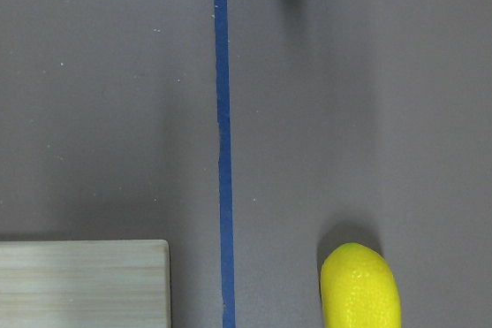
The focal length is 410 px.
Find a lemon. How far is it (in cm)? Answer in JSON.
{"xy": [358, 285], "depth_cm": 28.1}
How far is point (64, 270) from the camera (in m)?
0.308
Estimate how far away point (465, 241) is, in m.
0.323
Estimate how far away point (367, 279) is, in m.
0.281
